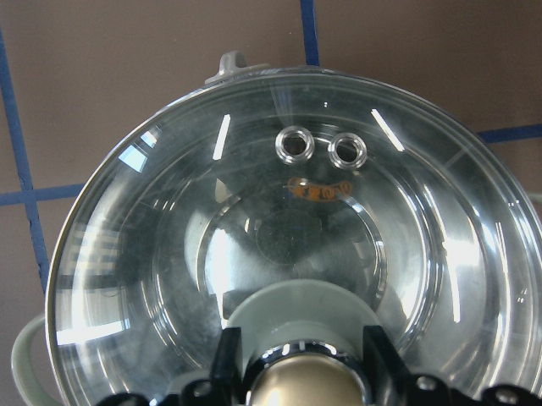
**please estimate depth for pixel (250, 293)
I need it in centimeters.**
26.0 cm

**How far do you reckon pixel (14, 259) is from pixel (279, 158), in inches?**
10.0 in

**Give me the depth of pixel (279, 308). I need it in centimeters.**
15.1 cm

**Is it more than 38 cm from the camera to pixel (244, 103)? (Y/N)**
N

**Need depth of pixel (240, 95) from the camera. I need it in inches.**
7.1 in

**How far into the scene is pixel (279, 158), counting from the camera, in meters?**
0.221 m

